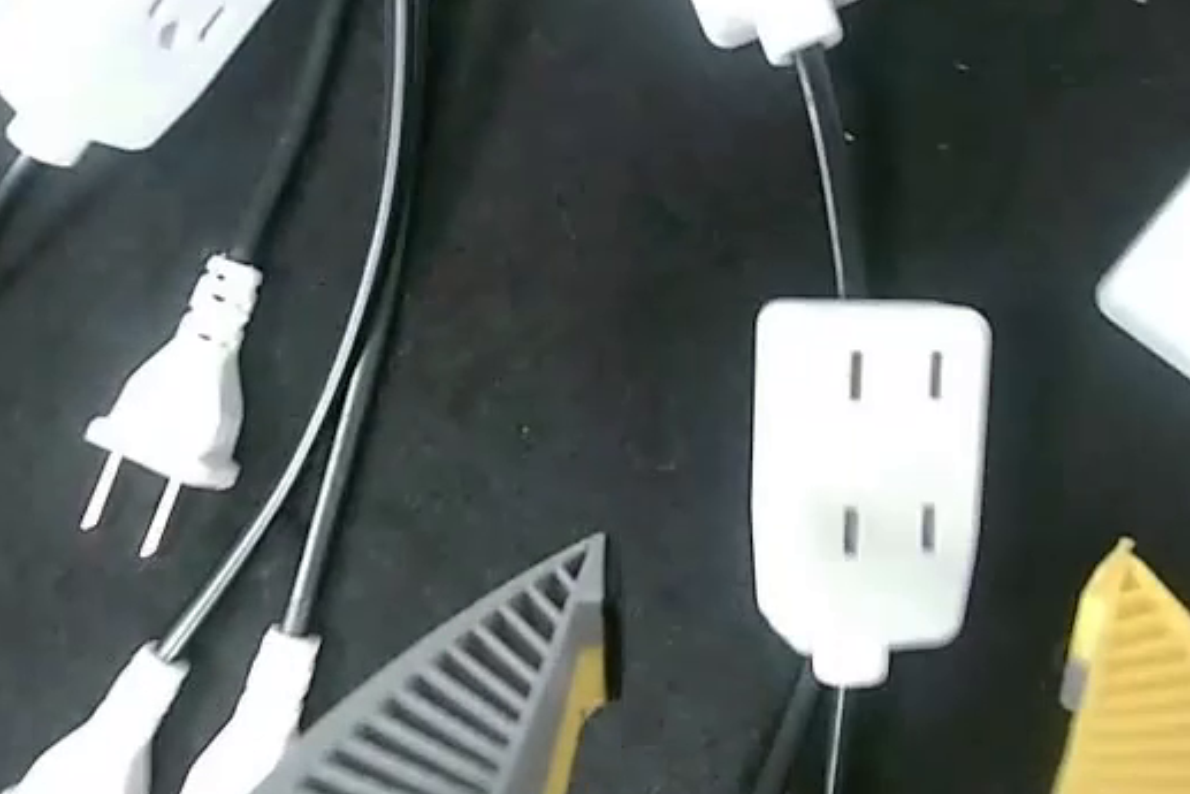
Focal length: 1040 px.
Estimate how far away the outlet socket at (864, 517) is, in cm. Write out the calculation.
Actual span ≈ 5.2 cm
Edge pixels: (857, 687), (875, 301)
Apparent span = sqrt((875 - 857)^2 + (687 - 301)^2) = 386 px
Depth = focal length * actual span / apparent span = 1040 * 5.2 / 386 = 14.0 cm
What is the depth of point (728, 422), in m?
0.170
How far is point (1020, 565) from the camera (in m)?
0.162
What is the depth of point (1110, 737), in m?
0.079
